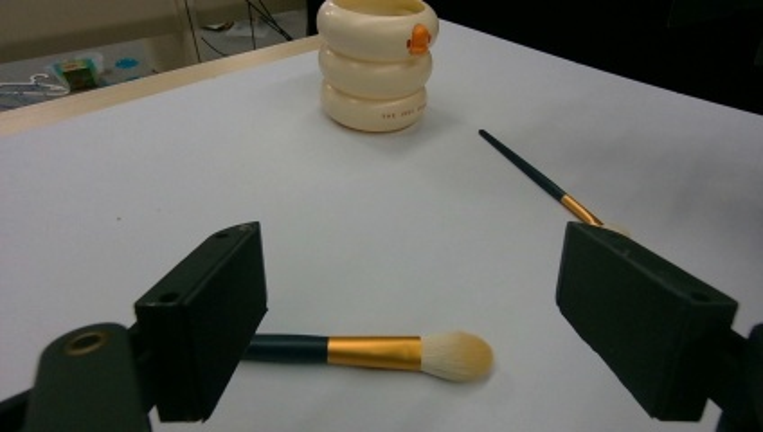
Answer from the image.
what length is the gold ferrule at pixel (377, 351)
Answer in cm. Digits only.
Answer: 4.5
Between the cream ribbed holder at pixel (377, 33) and the makeup brush at pixel (452, 355), which is nearer the lens?
Answer: makeup brush
For a 3 cm opening, is the gold ferrule at pixel (377, 351) narrow enough? True or false?
Answer: True.
how far the makeup brush at pixel (452, 355) from the gold ferrule at pixel (377, 351)
Answer in cm. Digits only.
Answer: 3.7
